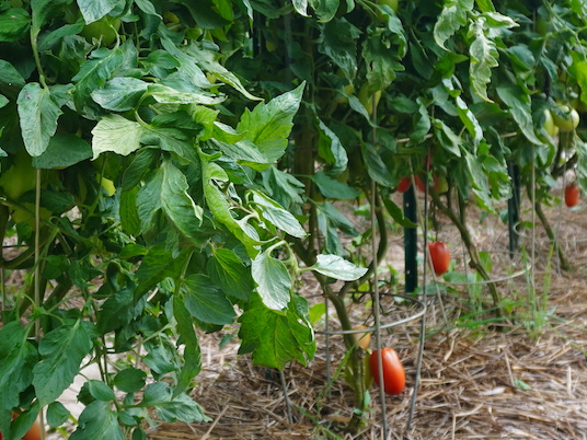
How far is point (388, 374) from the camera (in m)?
1.850
